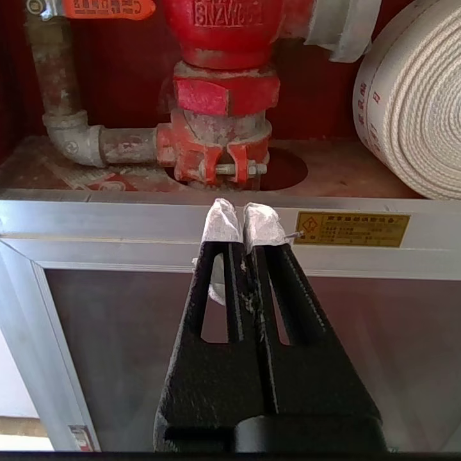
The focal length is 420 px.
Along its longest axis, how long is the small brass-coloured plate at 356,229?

92 mm

